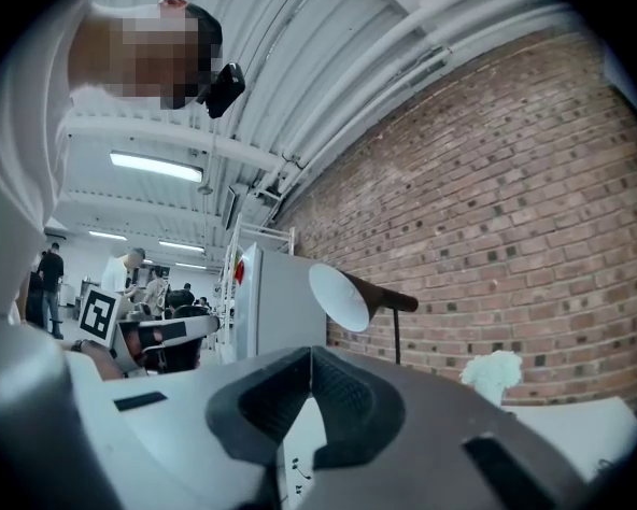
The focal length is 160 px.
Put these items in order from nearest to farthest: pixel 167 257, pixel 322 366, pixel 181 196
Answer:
pixel 322 366, pixel 181 196, pixel 167 257

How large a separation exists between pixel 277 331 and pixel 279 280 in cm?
30.1

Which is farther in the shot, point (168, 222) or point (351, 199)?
point (168, 222)

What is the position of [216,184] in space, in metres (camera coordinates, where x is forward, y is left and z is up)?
(2.130, 1.537, 1.094)

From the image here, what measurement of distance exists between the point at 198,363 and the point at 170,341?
0.08 m

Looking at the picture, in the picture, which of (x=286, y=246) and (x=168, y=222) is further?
(x=168, y=222)

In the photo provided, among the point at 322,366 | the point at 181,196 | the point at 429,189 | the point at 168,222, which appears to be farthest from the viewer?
the point at 168,222

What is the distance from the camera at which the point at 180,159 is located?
1550 mm

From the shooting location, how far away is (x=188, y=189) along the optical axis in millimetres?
2116

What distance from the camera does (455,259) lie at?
576mm

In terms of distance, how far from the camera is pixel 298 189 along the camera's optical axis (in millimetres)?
2060

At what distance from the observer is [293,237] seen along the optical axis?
1.67 metres

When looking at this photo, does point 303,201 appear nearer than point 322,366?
No

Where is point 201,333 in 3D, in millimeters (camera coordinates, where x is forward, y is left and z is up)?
(169, 152, -100)

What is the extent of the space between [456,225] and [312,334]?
99.5 cm

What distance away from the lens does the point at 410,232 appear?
2.552 feet

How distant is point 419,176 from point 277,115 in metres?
1.45

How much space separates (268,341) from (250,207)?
1.98m

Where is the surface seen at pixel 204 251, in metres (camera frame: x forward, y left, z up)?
(3.290, 2.626, 0.113)

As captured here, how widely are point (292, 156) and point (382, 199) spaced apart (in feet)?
3.19

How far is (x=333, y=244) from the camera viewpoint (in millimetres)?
1279

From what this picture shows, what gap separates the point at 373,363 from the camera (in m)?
0.08

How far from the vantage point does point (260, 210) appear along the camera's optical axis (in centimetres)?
230.2
